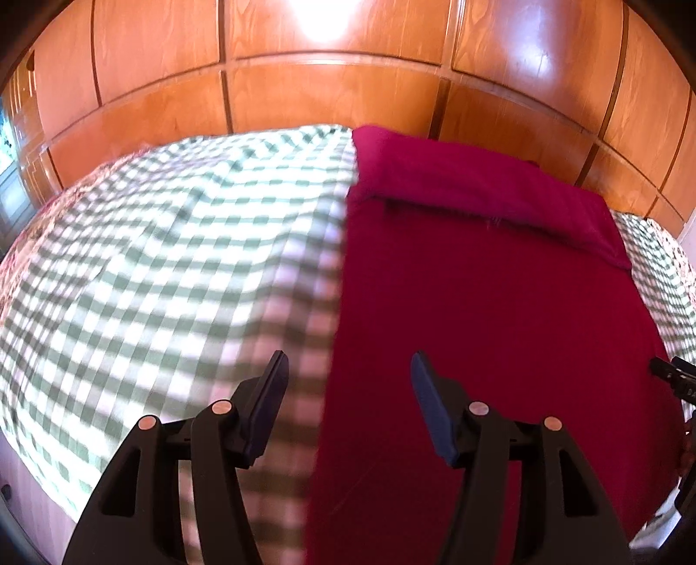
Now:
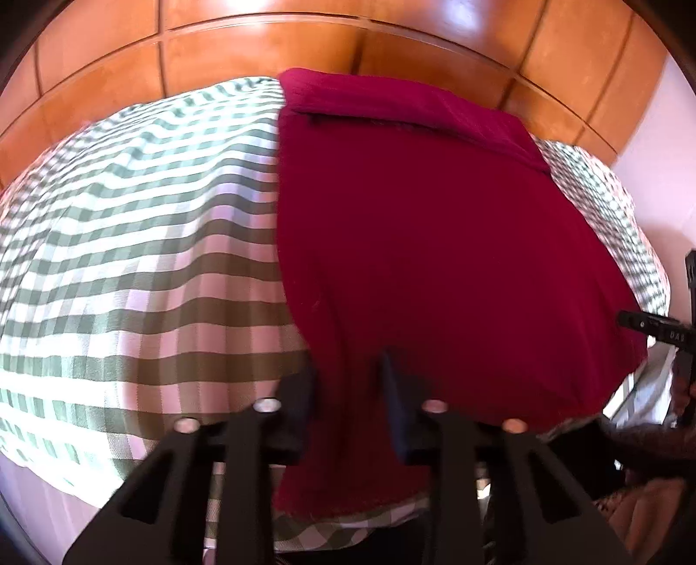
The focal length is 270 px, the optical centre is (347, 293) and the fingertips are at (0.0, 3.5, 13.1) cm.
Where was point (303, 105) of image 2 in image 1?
[377, 188]
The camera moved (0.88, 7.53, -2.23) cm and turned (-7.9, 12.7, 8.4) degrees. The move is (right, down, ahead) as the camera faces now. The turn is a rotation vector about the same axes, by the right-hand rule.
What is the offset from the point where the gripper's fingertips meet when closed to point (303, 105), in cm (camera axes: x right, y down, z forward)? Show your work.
In image 1: (377, 188)
Lens distortion: too large to triangulate
Estimated depth ~ 23.5 cm
Right of the camera ~ -4.8 cm
Down from the camera ~ -20.1 cm
From the fingertips = (right, down, depth) - fingertips = (-4.8, -20.1, 23.5) - (0.0, 3.5, 13.1) = (-4.8, -23.6, 10.4) cm
Between the fingers? no
